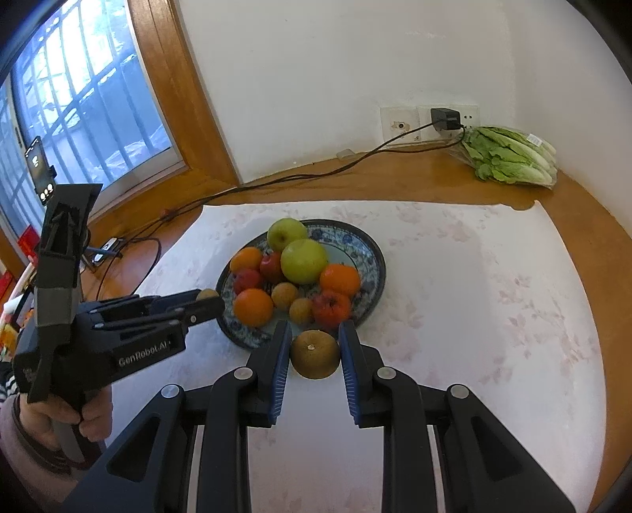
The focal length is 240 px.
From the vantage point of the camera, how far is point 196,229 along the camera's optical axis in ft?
1.30

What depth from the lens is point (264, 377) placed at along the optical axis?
2.96 inches

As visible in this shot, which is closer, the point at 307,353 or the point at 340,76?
the point at 307,353

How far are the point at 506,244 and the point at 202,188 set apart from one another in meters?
0.56

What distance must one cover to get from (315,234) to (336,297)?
124mm

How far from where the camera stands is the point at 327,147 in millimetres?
482

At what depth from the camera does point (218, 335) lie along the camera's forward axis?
228 millimetres

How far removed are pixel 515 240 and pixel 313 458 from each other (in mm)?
307

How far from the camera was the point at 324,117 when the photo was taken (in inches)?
17.23

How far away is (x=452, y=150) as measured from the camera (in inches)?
14.59

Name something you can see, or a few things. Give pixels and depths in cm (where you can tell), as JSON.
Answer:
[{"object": "brown fruit", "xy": [315, 354], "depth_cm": 10.2}, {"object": "stand", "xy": [52, 171]}, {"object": "window", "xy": [79, 130]}, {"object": "blue patterned plate", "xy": [373, 253], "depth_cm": 24.0}]

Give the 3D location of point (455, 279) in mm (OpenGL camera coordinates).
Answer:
(136, -13, -213)

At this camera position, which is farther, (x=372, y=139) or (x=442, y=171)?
(x=372, y=139)

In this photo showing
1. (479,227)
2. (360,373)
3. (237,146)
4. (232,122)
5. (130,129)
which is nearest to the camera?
(360,373)

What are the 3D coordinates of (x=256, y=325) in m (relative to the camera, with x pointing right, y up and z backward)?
(-0.054, -0.053, -0.208)

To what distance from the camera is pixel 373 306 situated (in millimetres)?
192

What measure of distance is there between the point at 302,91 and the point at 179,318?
45.8 cm

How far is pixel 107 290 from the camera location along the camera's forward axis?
0.36m
